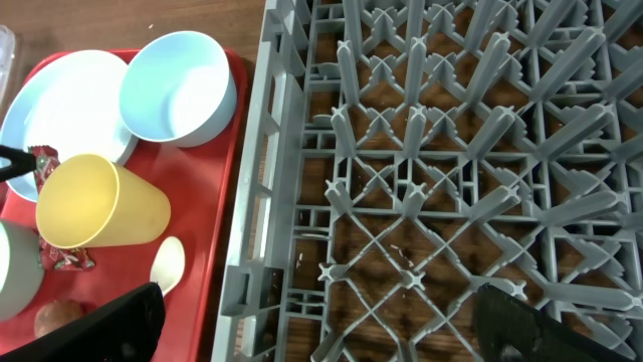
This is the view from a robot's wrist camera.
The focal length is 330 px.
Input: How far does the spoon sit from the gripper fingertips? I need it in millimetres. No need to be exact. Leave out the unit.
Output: 267
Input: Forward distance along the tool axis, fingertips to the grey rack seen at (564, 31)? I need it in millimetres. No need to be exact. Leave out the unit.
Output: 241
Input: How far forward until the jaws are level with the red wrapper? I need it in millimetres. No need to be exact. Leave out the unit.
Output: 180
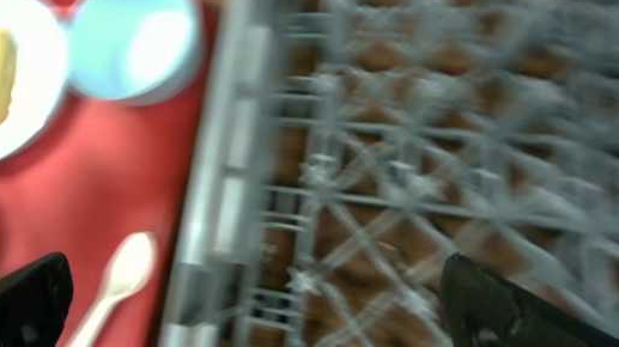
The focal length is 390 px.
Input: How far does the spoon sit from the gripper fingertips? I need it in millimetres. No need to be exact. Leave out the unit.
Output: 235
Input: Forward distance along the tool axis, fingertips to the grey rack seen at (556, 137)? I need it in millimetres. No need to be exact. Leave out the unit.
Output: 154
